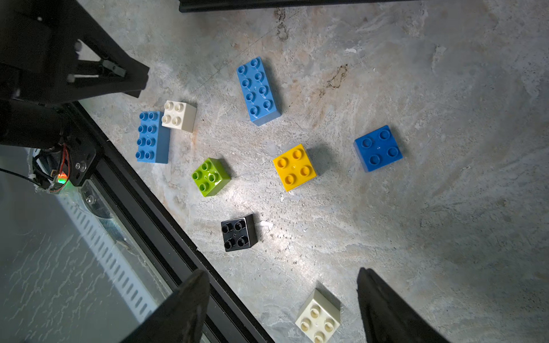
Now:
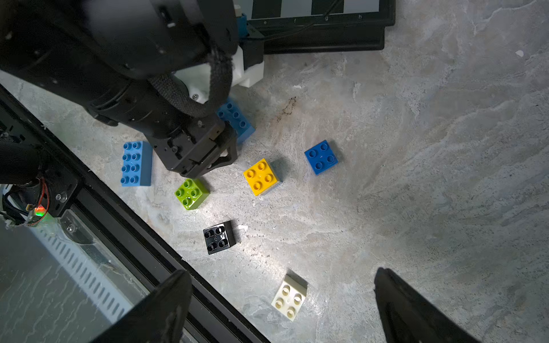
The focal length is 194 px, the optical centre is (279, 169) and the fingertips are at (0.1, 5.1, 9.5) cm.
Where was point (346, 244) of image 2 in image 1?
[398, 265]
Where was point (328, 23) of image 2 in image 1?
out of view
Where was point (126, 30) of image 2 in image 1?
out of view
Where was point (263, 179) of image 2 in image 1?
[298, 171]
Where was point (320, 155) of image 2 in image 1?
[377, 146]
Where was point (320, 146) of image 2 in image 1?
[379, 134]
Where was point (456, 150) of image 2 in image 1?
out of view
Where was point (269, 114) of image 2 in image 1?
[310, 86]
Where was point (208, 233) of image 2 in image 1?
[227, 227]
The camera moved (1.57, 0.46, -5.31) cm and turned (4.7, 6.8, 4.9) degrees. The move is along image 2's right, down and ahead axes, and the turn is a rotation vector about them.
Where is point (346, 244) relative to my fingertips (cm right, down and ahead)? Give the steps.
Same point in image 1: (398, 265)
Lens distortion: small
Corrected for the turn = (398, 265) rotated by (-4.7, -6.8, -4.9) degrees = (380, 269)
Disparity in x = 380 − 346 = 34 px
Pixels from centre = 380 − 279 = 101 px
Depth = (focal length × move right − pixels from centre × move ahead) ÷ disparity = (194 × 1.57 − 101 × (-5.31)) ÷ 34 = (304.58 − (-536.31)) ÷ 34 = 840.89 ÷ 34 = 24.7 cm
Right of the camera ≈ 8.5 cm
Down from the camera ≈ 8.9 cm
From the fingertips = (right, down, depth) − fingertips = (8.5, 8.9, 24.7) − (0.1, 5.1, 9.5) = (8.4, 3.8, 15.2) cm
Would closing now pinch that exact spot? no
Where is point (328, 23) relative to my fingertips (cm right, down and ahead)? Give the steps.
Same point in image 1: out of view, so can't triangulate
Estimated depth ≈ 23.8 cm
Right of the camera ≈ 6.0 cm
Down from the camera ≈ -16.8 cm
From the fingertips = (right, down, depth) − fingertips = (6.0, -16.8, 23.8) − (0.1, 5.1, 9.5) = (5.9, -21.9, 14.3) cm
Would closing now pinch that exact spot? no
